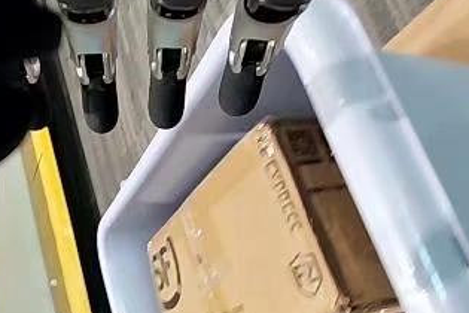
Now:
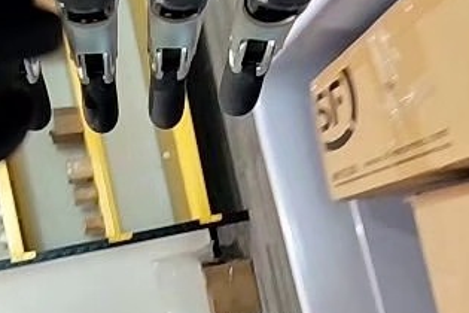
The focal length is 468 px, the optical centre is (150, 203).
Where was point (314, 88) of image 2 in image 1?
[150, 250]
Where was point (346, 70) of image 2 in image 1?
[169, 239]
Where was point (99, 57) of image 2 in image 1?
on the gripper
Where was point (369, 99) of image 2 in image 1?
[187, 268]
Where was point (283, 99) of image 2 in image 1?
[126, 256]
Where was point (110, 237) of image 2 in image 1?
out of view
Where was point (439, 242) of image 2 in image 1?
out of view
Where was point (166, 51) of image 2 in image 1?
on the gripper
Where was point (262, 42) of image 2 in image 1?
on the gripper
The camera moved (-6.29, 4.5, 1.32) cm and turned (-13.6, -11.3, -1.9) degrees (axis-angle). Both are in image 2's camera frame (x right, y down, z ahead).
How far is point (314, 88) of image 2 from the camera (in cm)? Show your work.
Same point in image 1: (150, 250)
Lens distortion: small
Corrected for the turn = (150, 250) rotated by (13.6, 11.3, 1.9) degrees = (244, 139)
Shift in x = 244 - 314 = -70 px
Pixels from centre = 244 - 150 = 94 px
Depth = (focal length · move right - pixels from centre · move ahead) / shift = (468 · (-6.29) - 94 · 1.32) / (-70) = (-2943.72 - 124.08) / (-70) = -3067.8 / (-70) = 43.8 cm
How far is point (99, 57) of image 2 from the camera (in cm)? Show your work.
Same point in image 1: it moves with the camera, so can't triangulate
Depth ≈ 15.2 cm
